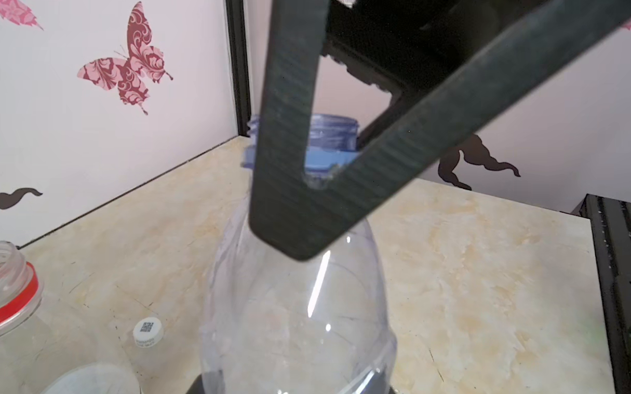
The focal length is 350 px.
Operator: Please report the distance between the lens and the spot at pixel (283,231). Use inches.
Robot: ~2.6 inches.
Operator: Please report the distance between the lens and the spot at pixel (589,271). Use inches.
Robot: ~18.7 inches.
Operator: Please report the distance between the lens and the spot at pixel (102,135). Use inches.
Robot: ~23.7 inches.
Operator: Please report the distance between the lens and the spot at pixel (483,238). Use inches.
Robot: ~20.8 inches.
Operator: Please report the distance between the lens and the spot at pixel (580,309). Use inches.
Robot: ~16.6 inches.
